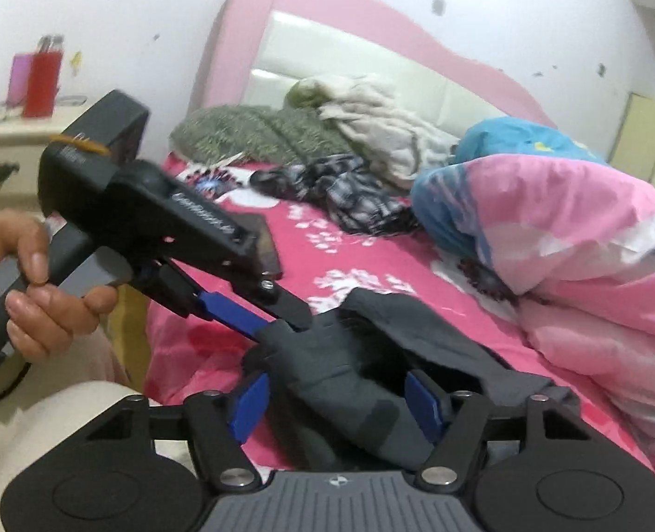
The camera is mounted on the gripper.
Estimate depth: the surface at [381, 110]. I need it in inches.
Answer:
It's 30.2 inches away.
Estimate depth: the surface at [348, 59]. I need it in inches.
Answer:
It's 35.2 inches away.
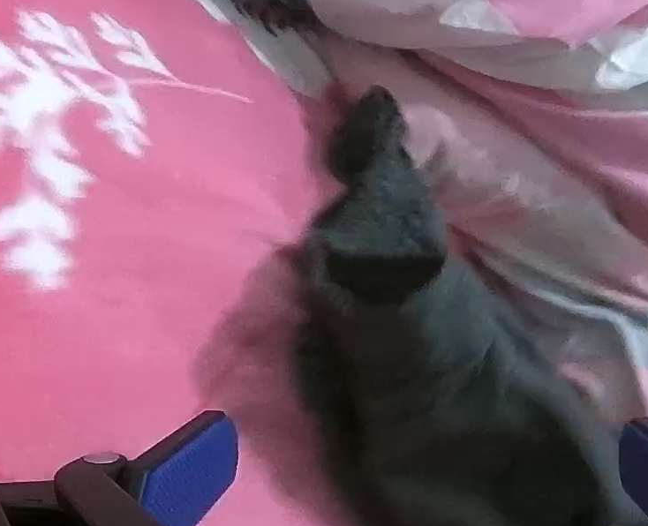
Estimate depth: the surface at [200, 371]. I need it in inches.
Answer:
It's 8.2 inches away.
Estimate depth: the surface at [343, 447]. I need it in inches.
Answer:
It's 9.5 inches away.
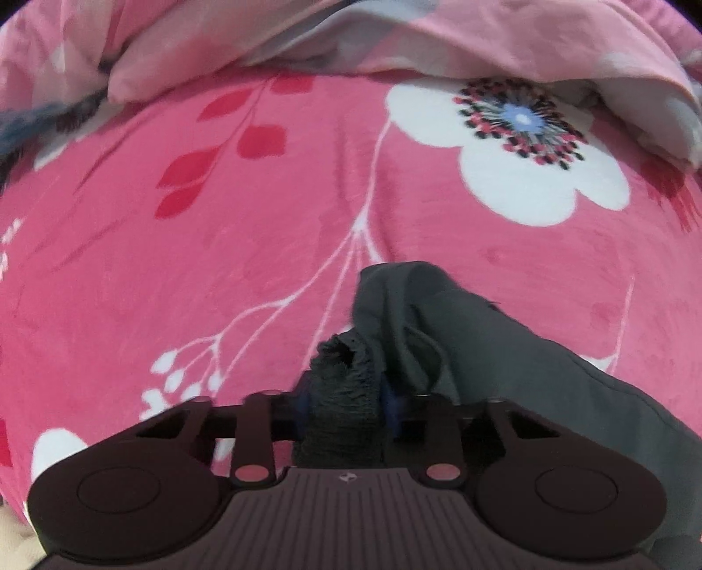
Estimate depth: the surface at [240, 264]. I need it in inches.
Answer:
It's 7.8 inches away.
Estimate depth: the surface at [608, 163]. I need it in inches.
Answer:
It's 8.7 inches away.
